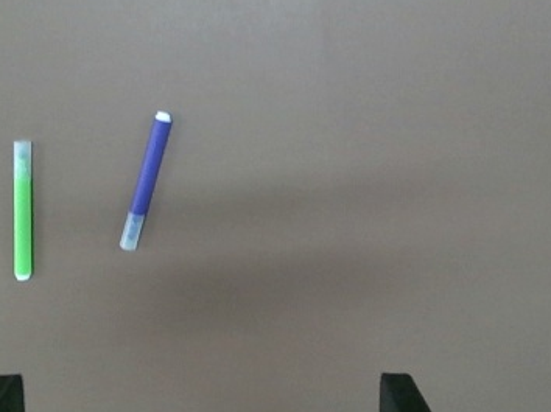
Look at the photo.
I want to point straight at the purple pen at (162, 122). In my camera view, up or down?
up

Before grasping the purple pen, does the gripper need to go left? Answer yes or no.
Yes

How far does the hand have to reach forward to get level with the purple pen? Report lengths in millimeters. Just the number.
386

